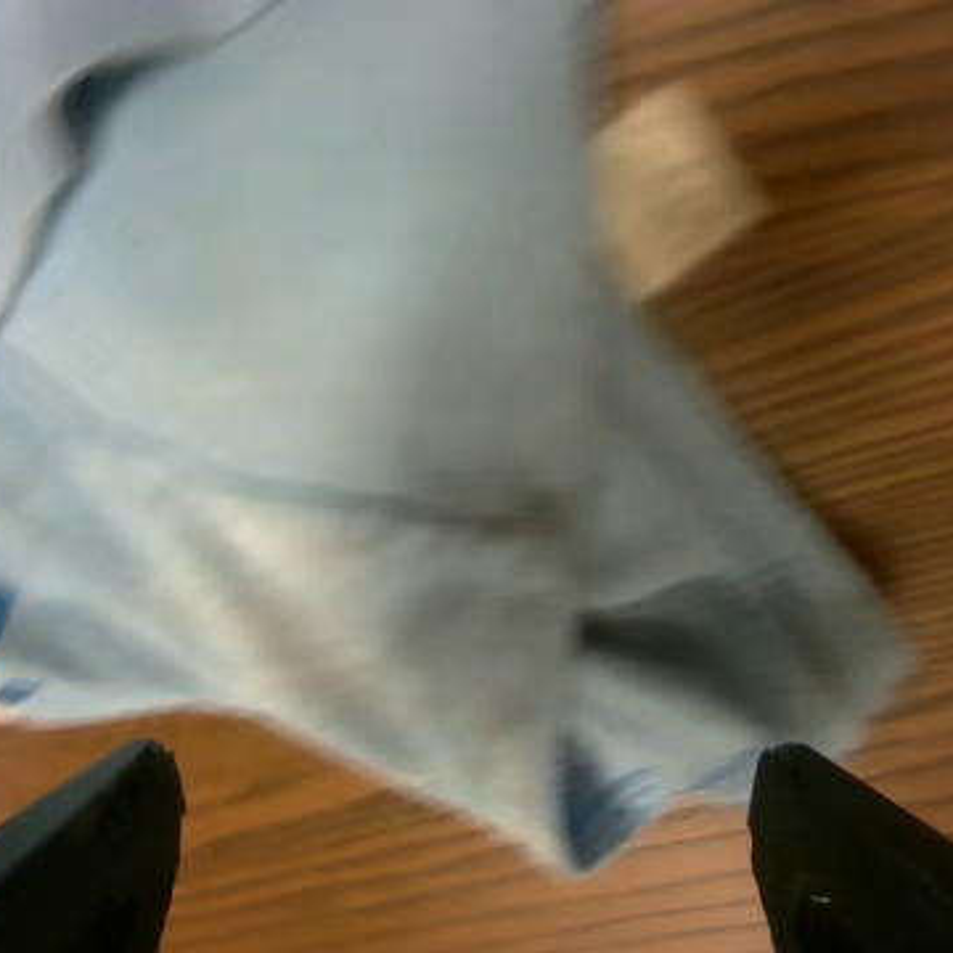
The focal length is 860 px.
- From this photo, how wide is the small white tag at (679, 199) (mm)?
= 23
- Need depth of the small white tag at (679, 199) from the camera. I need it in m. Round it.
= 0.14
